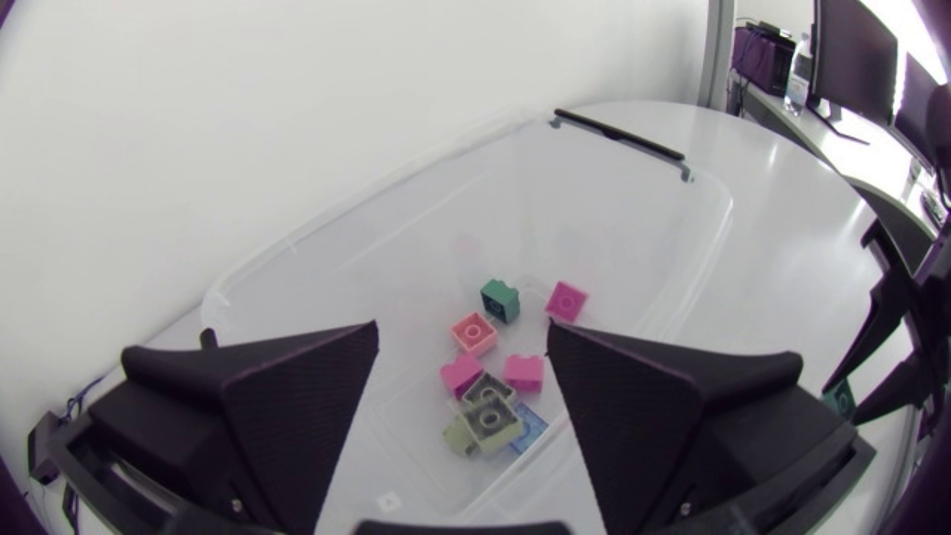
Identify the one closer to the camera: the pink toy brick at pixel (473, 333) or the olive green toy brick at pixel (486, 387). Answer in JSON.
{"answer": "olive green toy brick"}

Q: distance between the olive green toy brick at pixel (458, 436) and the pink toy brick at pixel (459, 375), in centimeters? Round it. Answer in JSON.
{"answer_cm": 5}

